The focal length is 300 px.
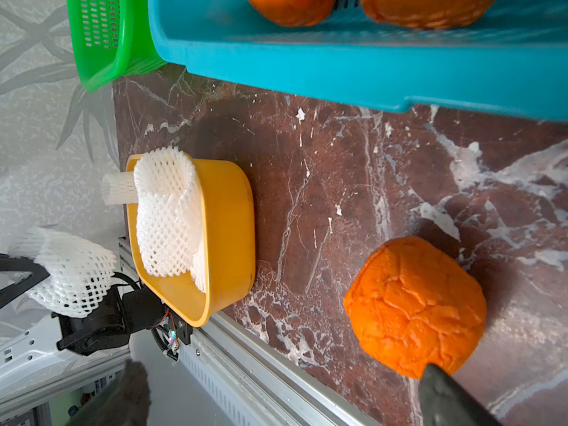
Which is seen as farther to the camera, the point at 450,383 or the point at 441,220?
the point at 441,220

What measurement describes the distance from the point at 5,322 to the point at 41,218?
0.218 meters

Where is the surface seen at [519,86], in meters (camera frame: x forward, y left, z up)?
(0.064, -0.050, 0.025)

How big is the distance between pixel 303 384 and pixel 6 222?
697 millimetres

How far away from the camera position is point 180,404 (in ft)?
1.829

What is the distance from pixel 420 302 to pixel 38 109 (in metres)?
0.800

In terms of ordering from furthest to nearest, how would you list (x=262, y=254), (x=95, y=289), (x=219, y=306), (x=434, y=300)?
1. (x=95, y=289)
2. (x=262, y=254)
3. (x=219, y=306)
4. (x=434, y=300)

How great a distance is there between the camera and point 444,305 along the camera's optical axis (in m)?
0.143

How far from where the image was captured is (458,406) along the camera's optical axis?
7.7 cm

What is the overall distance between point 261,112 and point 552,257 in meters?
0.235

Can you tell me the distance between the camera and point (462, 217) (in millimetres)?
172

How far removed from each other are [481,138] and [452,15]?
0.205ft

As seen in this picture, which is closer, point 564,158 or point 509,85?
point 509,85

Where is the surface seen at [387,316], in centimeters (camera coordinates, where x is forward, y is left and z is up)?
(15.2, -5.0, -4.7)

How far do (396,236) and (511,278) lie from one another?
0.208ft

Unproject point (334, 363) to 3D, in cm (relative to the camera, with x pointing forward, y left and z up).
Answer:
(26.2, -4.2, -11.8)

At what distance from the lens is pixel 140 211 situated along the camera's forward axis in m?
0.271

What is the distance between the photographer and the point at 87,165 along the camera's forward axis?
0.706 meters

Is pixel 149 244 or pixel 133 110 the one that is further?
pixel 133 110

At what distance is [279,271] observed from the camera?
301 millimetres

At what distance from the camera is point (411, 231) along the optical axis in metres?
0.196

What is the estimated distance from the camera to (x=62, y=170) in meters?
0.676

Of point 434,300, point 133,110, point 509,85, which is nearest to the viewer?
point 509,85
